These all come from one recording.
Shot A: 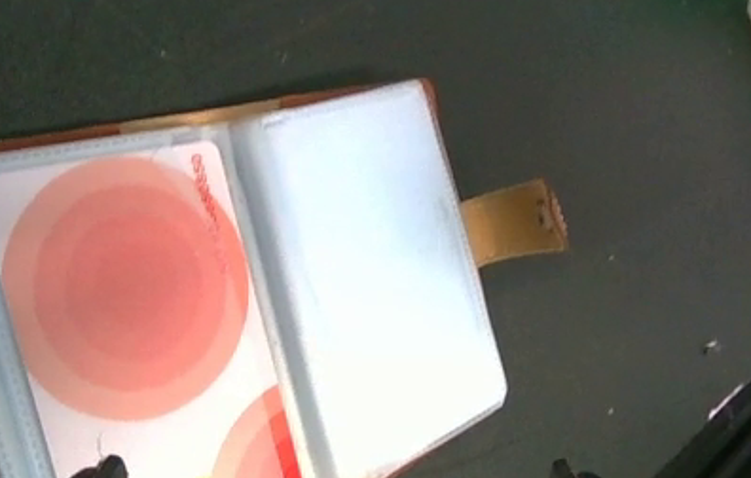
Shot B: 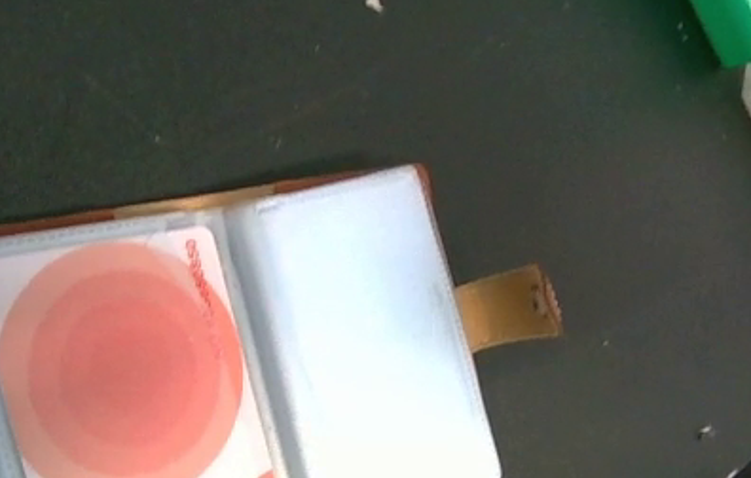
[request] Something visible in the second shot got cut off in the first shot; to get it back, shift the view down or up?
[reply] Up
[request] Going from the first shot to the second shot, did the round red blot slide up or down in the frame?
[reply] Down
